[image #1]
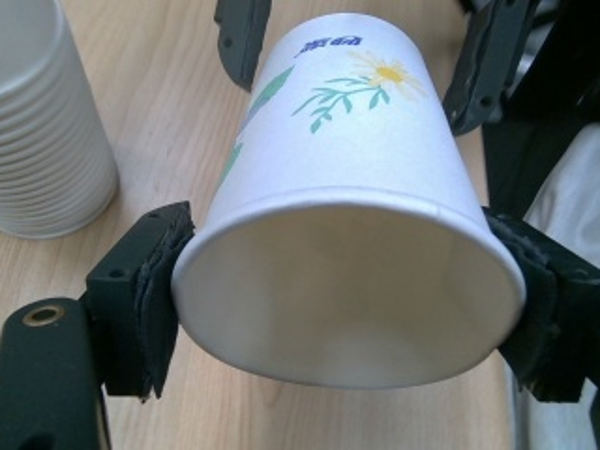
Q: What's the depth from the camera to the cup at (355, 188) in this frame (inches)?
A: 2.4 in.
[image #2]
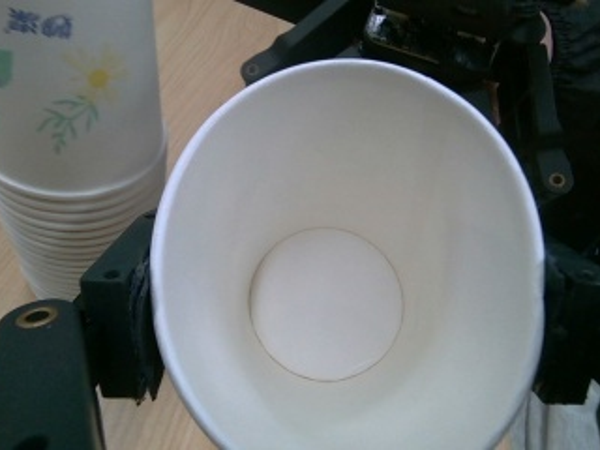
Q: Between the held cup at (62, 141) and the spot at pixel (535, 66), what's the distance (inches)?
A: 6.6 in.
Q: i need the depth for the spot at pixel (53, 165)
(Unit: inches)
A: 5.2 in.
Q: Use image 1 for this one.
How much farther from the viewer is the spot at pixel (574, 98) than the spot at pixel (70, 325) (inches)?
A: 9.3 in.
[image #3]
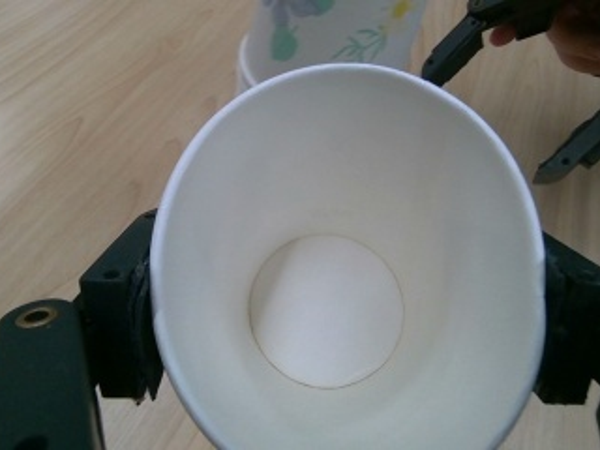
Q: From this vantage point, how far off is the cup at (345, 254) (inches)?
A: 5.0 in.
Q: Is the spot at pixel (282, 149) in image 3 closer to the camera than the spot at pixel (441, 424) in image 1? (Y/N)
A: Y.
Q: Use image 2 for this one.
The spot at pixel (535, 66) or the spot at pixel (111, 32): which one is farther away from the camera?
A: The spot at pixel (535, 66).
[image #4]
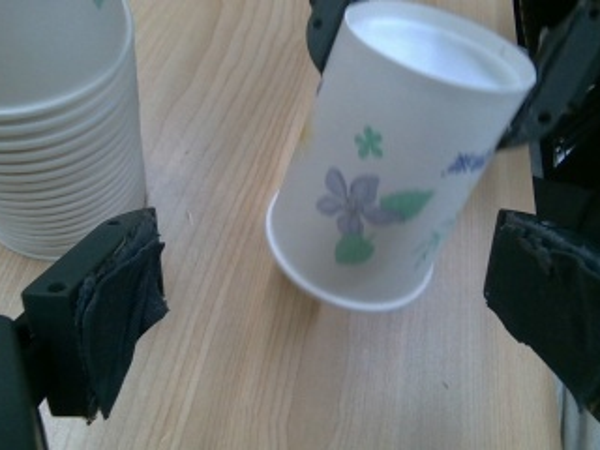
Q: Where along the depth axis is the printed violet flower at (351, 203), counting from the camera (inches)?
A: 4.3 in.
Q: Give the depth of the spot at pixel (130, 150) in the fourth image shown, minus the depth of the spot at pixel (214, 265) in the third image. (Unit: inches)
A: 2.4 in.
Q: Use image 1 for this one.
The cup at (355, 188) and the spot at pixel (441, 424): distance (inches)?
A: 7.5 in.
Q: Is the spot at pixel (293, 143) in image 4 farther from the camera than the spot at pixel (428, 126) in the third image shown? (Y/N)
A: Y.
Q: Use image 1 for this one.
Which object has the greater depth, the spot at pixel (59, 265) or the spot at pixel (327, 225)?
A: The spot at pixel (59, 265).
